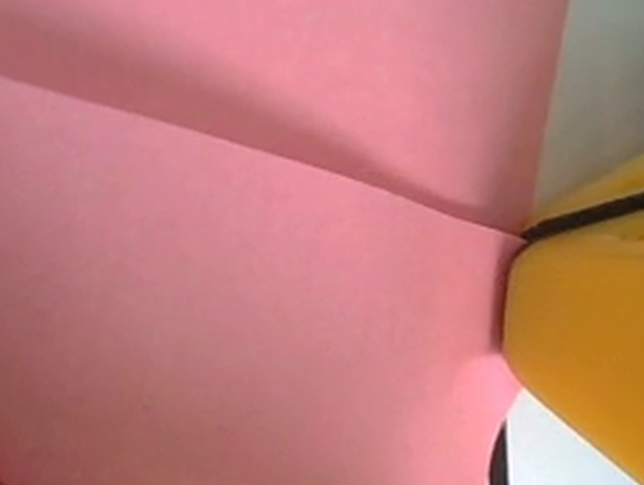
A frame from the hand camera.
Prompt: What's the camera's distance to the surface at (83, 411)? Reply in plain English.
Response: That's 0.075 m.

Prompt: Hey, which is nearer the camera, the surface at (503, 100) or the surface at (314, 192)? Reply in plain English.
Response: The surface at (314, 192), by the look of it.

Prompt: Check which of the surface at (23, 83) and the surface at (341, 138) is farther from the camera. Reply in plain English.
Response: The surface at (341, 138) is more distant.

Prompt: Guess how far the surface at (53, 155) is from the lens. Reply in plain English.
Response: I'd say 0.071 m.

